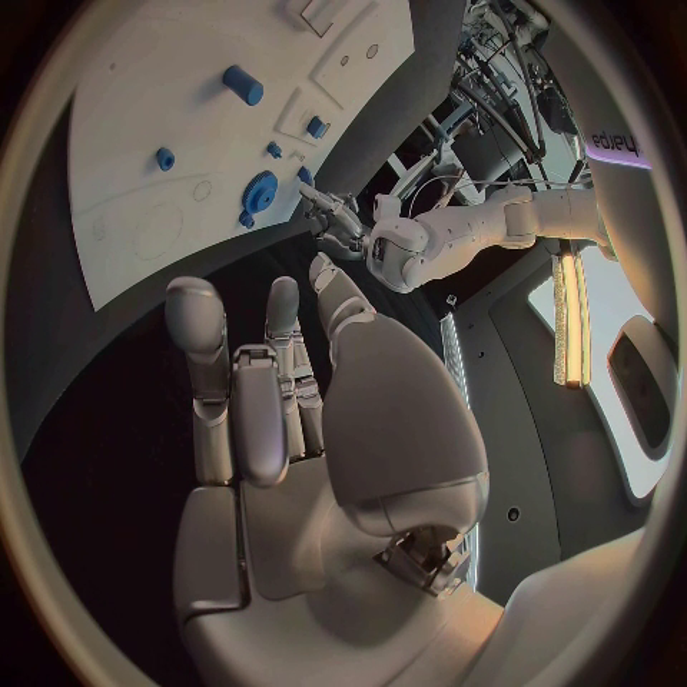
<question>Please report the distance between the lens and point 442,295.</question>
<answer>About 265.9 centimetres from the camera.</answer>
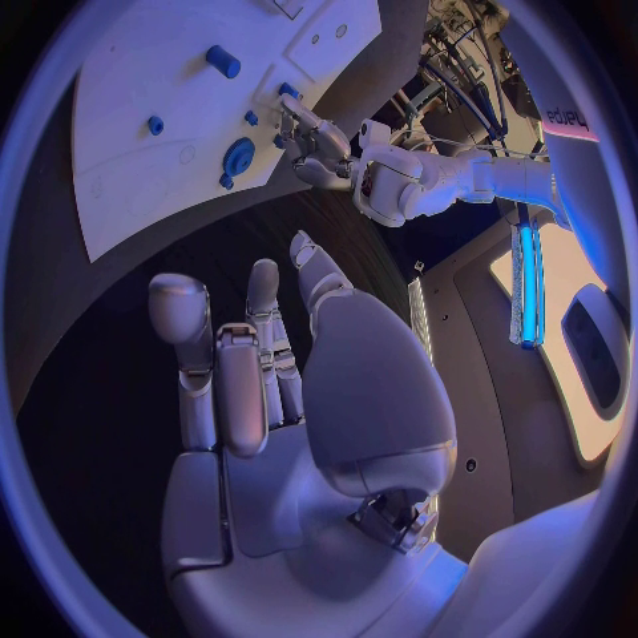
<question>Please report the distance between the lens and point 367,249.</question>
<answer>About 205.1 centimetres from the camera.</answer>
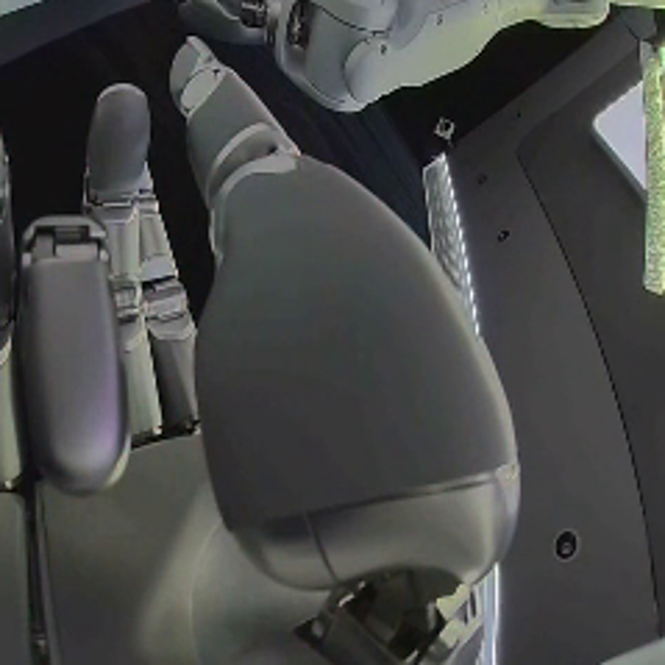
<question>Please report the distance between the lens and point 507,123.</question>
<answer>About 248.0 centimetres from the camera.</answer>
